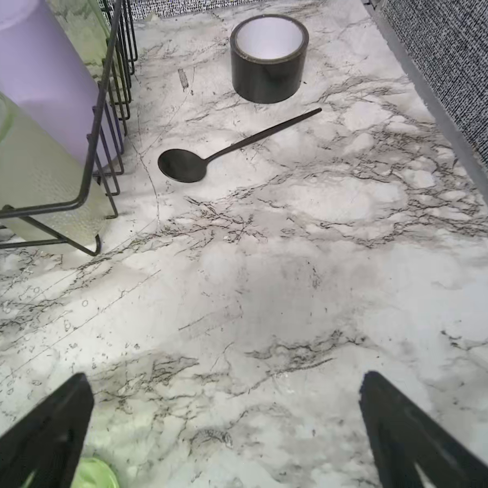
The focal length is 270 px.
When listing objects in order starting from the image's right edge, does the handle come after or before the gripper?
before
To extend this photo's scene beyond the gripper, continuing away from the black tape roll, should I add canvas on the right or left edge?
left
